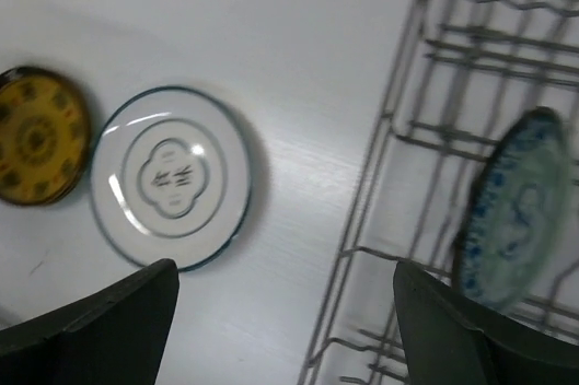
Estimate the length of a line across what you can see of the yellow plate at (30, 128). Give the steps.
Real size ≈ 14.7 cm
Edge pixels: (30, 68), (30, 205)
Size in the image = 205 - 68 = 137 px
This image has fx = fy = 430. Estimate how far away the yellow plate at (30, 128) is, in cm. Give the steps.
Depth = focal length · real size / size in the image = 430 · 14.7 / 137 = 46.1 cm
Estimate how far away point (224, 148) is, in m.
0.408
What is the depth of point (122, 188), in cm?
43.7
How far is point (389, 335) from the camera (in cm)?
37.4
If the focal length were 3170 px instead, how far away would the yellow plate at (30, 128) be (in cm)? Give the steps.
Depth = focal length · real size / size in the image = 3170 · 14.7 / 137 = 340.1 cm
